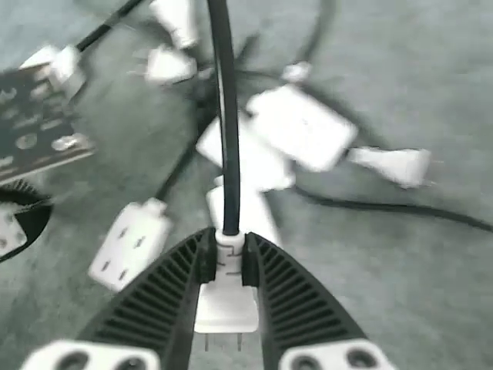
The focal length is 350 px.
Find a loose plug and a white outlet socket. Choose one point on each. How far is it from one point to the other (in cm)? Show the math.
Loose plug: pixel (393, 161), depth ≈ 21.3 cm
White outlet socket: pixel (130, 242), depth ≈ 20.7 cm
Gap across the image ≈ 16.6 cm
Depth gap = 21.3 − 20.7 = 0.6 cm
Distance = √(gap across the image² + depth gap²) = √(16.6² + 0.6²) = 16.6 cm
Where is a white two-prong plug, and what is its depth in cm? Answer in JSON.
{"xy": [224, 304], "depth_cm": 13.0}
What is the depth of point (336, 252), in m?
0.219
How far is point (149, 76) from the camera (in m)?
0.232
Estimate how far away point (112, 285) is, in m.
0.203
